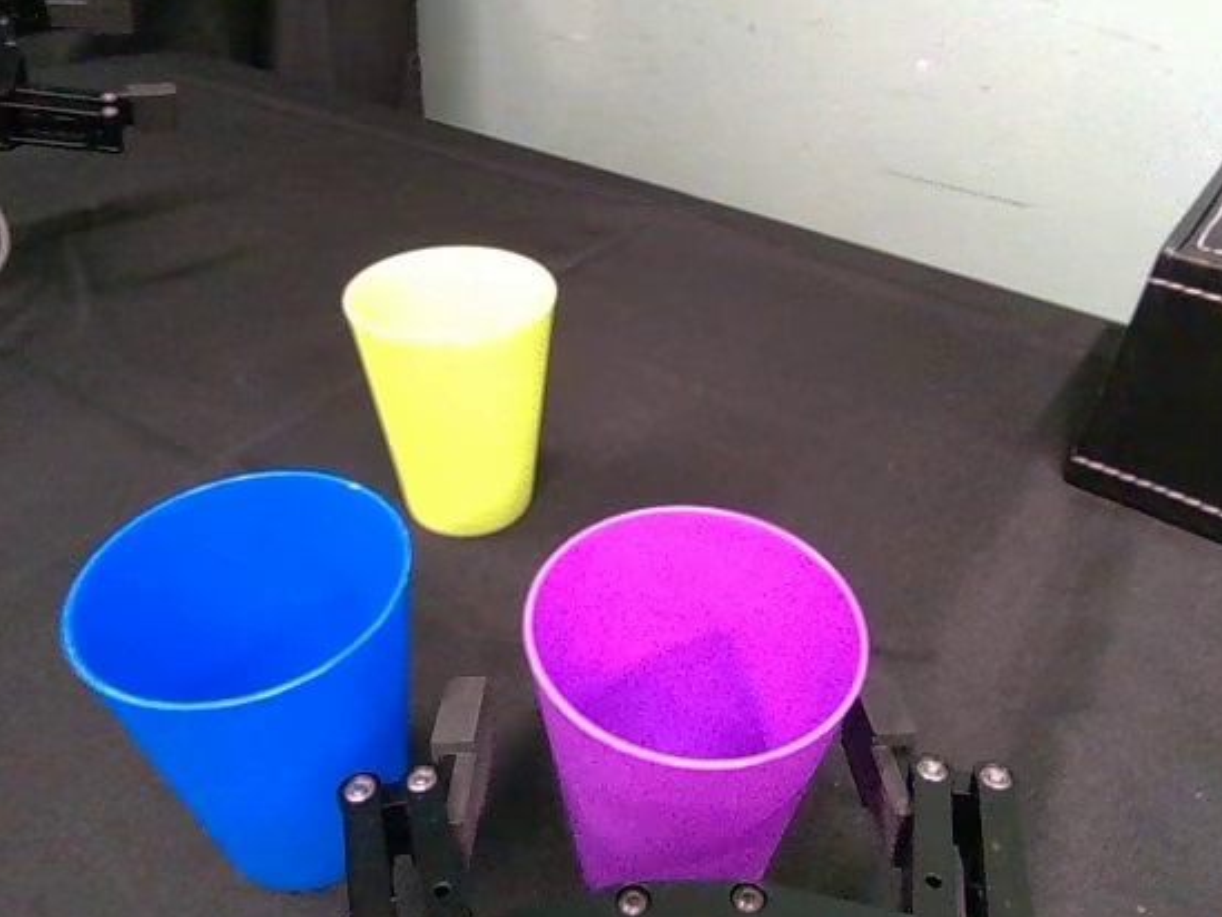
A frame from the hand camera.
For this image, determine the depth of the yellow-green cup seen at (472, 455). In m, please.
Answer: The depth is 0.273 metres.
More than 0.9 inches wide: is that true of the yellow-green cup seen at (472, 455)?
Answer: yes
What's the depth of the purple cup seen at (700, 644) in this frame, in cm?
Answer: Maybe 20.7 centimetres.
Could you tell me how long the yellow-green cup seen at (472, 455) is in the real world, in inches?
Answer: It's 3.8 inches long.
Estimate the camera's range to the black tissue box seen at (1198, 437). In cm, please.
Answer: Somewhere near 29.1 centimetres.
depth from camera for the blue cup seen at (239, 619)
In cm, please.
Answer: That's 20.7 centimetres.
